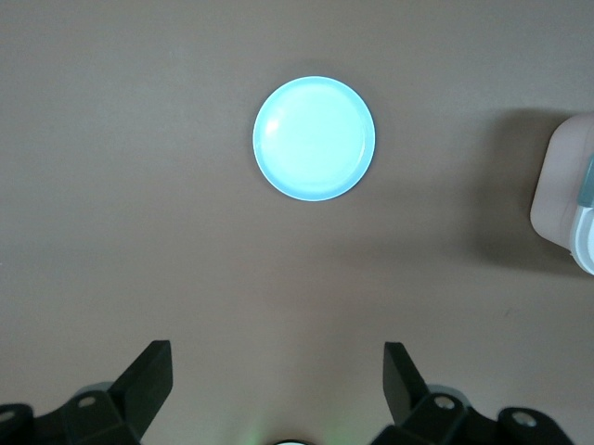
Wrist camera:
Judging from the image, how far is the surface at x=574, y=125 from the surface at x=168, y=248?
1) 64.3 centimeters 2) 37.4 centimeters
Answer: 1) 64.3 centimeters
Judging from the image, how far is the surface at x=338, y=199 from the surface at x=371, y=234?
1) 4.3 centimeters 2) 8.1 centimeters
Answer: 2) 8.1 centimeters
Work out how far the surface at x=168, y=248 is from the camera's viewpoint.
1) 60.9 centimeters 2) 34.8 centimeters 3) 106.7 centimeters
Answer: 1) 60.9 centimeters
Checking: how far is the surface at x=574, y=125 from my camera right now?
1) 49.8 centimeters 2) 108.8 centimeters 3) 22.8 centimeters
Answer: 1) 49.8 centimeters
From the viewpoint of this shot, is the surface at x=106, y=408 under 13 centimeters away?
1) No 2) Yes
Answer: 2) Yes
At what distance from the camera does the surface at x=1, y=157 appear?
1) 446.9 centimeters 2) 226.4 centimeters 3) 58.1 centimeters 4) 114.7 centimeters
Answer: 3) 58.1 centimeters
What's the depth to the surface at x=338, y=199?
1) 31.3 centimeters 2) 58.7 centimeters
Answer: 2) 58.7 centimeters
